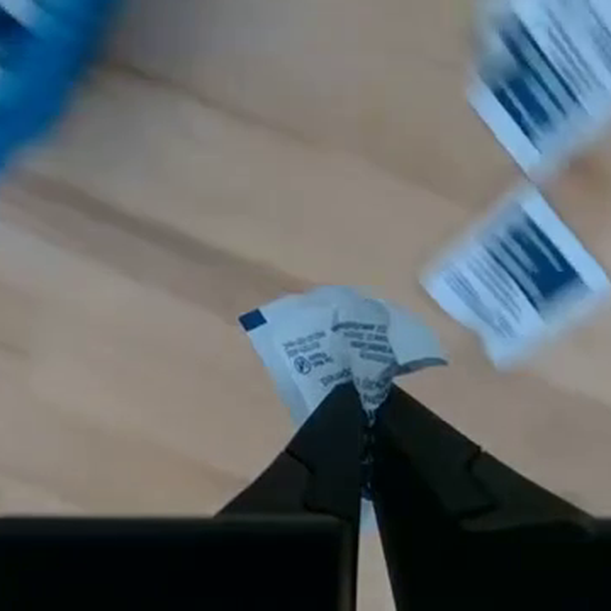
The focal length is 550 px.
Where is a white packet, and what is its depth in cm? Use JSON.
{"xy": [516, 280], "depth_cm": 19.1}
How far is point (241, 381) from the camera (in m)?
0.22
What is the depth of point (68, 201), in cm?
20.0
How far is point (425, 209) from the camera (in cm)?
18.6
